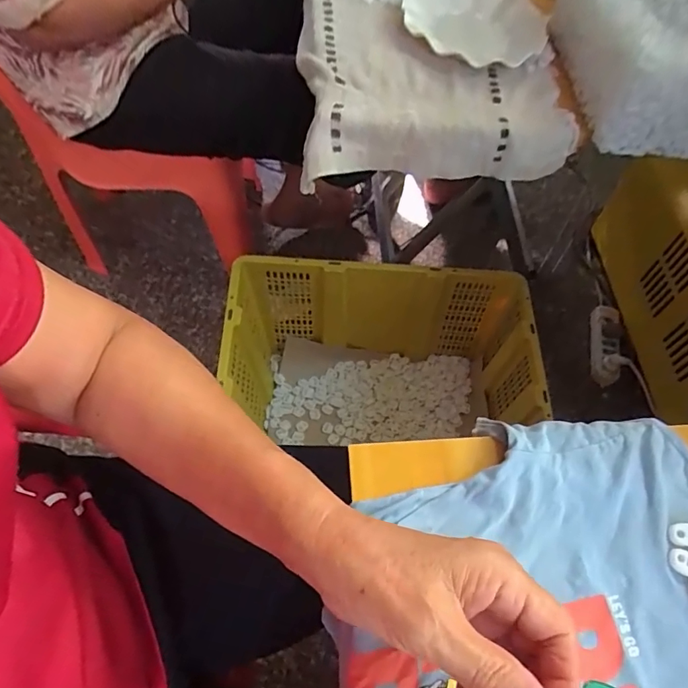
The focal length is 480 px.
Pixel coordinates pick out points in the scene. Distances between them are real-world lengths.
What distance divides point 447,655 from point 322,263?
66.6 cm

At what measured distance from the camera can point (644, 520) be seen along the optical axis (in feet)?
0.945

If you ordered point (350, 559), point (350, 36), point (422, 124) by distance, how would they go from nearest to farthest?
point (350, 559) → point (422, 124) → point (350, 36)

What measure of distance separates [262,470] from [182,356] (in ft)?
0.383

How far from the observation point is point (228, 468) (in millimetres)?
260

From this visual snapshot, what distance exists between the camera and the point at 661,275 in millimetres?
908

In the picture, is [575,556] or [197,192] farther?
[197,192]

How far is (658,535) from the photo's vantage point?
0.282m

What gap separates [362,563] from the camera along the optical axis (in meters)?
0.201

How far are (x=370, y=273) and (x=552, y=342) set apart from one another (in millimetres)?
558

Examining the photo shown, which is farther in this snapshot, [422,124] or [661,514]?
[422,124]

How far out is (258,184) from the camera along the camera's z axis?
1.236m

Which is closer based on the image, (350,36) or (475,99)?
(475,99)

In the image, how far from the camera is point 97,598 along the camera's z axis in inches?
12.46

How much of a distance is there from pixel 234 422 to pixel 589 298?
1024 millimetres

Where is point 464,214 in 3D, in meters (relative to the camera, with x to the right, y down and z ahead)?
(0.297, -0.300, 1.181)

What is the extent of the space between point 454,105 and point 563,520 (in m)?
0.498

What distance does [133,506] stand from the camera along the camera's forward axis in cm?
39.8

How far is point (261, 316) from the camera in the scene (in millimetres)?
880

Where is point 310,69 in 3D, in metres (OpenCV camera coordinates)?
(-0.032, -0.309, 0.621)

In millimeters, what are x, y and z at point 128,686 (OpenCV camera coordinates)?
(-142, 228, 300)

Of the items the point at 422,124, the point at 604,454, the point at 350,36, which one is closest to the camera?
the point at 604,454

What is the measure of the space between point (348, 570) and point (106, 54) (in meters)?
0.743
